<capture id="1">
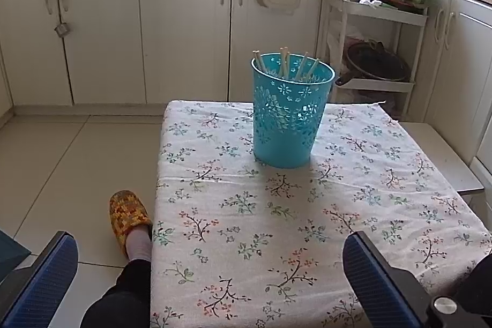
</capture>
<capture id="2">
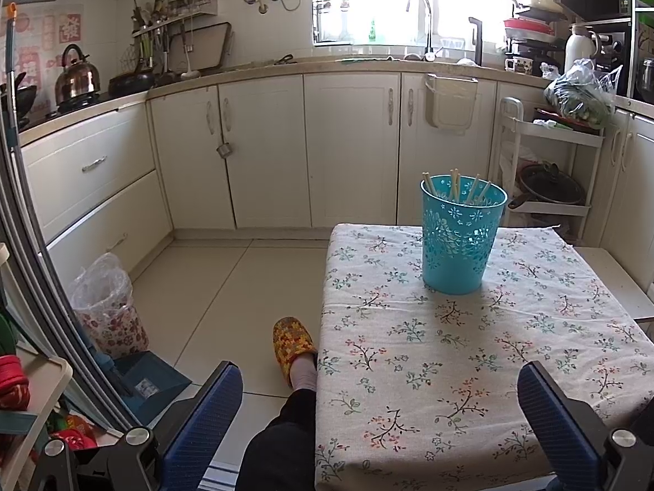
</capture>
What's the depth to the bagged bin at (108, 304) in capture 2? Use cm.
75.7 cm
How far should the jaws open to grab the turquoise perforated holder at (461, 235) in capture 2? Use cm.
11.1 cm
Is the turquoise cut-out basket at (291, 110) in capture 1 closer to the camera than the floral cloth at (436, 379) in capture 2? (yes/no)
no
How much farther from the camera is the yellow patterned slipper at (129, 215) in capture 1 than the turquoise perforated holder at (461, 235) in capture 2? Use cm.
36.6 cm
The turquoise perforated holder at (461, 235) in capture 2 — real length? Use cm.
19.7 cm
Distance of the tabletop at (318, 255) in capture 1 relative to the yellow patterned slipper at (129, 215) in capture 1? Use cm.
57.5 cm
